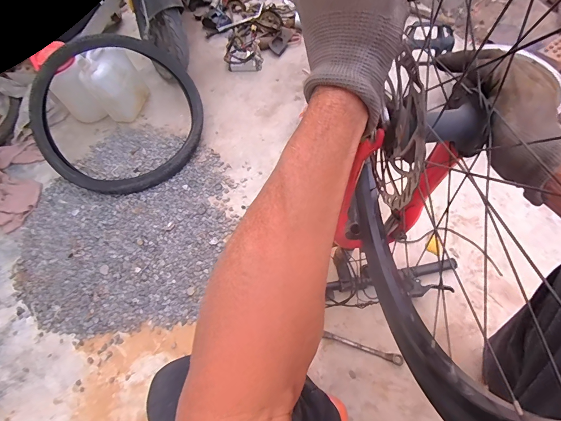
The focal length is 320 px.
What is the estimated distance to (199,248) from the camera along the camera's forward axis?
1009 mm

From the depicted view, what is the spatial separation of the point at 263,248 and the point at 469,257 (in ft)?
2.896

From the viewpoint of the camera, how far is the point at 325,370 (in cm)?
81.8

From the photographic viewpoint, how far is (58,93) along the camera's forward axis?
121.6 cm

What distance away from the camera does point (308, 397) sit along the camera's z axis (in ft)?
2.102

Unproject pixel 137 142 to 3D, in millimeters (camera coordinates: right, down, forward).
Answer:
(-550, -260, 1236)

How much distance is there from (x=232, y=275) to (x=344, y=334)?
739 mm

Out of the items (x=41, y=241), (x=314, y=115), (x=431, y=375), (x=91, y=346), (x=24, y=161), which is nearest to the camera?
(x=314, y=115)

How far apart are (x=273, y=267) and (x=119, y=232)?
99.7 centimetres

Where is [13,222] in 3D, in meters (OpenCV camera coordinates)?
(-0.910, 0.040, 1.096)

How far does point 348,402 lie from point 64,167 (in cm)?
112.0

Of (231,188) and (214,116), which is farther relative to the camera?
(214,116)

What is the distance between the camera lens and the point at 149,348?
87.2 centimetres

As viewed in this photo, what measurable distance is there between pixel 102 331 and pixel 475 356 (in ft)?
3.252

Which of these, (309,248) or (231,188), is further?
(231,188)

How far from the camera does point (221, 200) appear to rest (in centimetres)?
109.0

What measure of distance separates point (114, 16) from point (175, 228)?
4.086 ft

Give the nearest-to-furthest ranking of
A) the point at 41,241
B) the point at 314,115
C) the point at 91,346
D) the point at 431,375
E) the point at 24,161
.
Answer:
the point at 314,115, the point at 431,375, the point at 91,346, the point at 41,241, the point at 24,161

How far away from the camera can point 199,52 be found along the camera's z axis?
1.446 m

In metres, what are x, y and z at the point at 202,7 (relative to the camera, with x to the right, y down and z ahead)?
(-0.390, -1.010, 1.601)

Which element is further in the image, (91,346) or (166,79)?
(166,79)

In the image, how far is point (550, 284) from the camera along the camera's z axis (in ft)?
1.572

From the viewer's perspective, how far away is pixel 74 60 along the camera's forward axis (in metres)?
1.109
